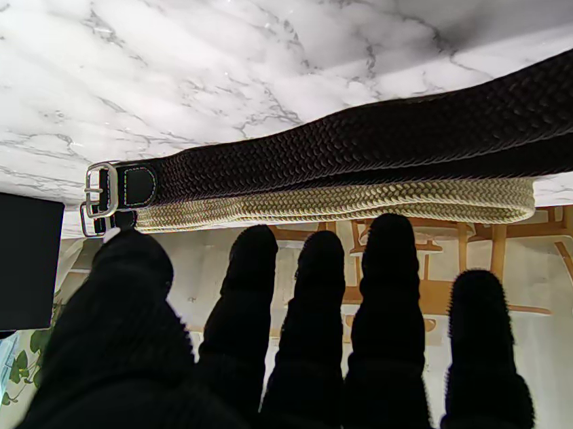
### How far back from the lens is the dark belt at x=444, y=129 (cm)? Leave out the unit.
16.4

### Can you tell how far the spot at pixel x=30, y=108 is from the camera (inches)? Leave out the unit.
8.0

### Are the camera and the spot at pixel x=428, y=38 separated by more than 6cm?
Yes.

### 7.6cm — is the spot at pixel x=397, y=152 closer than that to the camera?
No.

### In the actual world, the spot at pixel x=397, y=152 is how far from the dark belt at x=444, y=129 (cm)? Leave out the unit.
2.3

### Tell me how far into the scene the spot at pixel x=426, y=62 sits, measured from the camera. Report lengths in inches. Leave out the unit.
5.9

